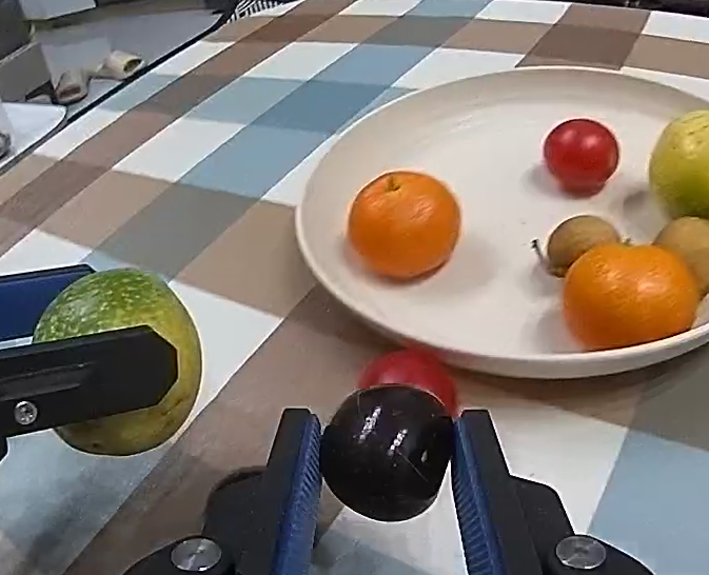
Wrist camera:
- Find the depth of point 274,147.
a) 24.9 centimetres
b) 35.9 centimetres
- b)
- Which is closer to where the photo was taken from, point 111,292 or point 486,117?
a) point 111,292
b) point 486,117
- a)
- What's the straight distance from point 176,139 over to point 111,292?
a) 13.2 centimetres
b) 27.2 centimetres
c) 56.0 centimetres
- b)
